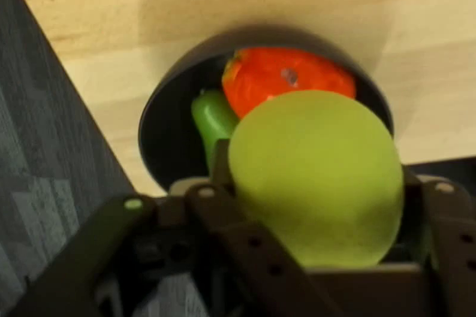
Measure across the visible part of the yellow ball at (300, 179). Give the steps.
Actual span ≈ 4.9 cm
Edges: (234, 179), (402, 179)
Apparent span = 402 - 234 = 168 px
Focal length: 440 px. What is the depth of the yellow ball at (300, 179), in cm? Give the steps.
Distance = focal length * actual span / apparent span = 440 * 4.9 / 168 = 12.8 cm
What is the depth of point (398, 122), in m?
0.339
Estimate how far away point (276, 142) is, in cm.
13.2
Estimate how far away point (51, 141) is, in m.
1.410
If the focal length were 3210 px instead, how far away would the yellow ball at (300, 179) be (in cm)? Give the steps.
Distance = focal length * actual span / apparent span = 3210 * 4.9 / 168 = 93.6 cm
